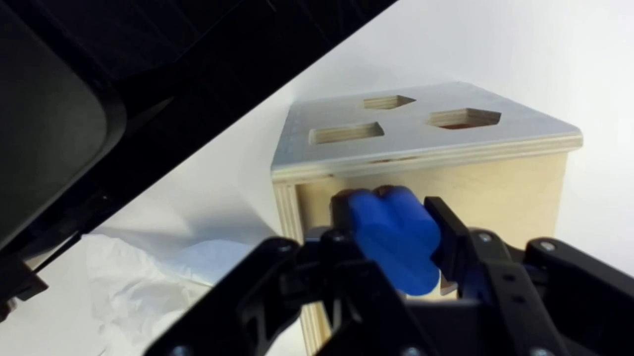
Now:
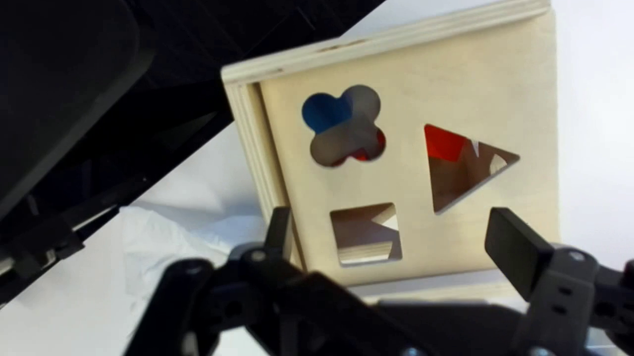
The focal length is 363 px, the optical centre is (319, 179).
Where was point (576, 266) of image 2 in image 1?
on the gripper
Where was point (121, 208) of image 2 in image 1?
[82, 236]
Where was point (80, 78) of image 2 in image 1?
[45, 160]
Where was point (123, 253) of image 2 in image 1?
[87, 279]
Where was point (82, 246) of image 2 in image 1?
[45, 287]
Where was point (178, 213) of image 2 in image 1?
[145, 238]
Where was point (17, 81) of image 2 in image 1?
out of view
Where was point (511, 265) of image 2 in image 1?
on the gripper
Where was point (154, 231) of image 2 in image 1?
[121, 257]
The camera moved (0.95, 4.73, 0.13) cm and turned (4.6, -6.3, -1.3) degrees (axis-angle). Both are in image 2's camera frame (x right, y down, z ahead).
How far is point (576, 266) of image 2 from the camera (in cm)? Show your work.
Match in image 1: it moves with the camera, so can't triangulate
Depth by eye ≈ 10.9 cm
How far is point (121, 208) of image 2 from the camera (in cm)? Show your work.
Match in image 1: (82, 236)
Lens distortion: small
Without the rotation = (82, 236) rotated by (-4.6, 6.3, 1.3) degrees = (131, 257)
Parallax in y = 257 − 208 = 49 px
Pixels from centre = 257 − 179 = 78 px
Depth = (focal length × move down − pixels from centre × move ahead) ÷ parallax = (363 × 4.73 − 78 × 0.13) ÷ 49 = (1716.99 − 10.14) ÷ 49 = 1706.85 ÷ 49 = 34.8 cm
